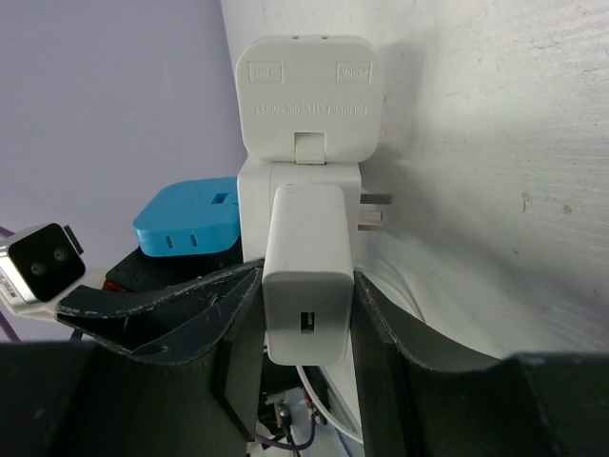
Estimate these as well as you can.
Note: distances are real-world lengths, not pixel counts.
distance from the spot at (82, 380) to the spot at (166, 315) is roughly 180 mm
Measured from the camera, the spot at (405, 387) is 57 mm away.
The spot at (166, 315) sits 202 mm from the camera.
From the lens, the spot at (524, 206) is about 130 mm away.
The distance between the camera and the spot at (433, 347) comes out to 73 mm.
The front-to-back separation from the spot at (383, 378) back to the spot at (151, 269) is 192 mm.
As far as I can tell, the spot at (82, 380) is 34 mm from the camera.
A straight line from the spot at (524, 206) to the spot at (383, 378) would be 91 mm long.
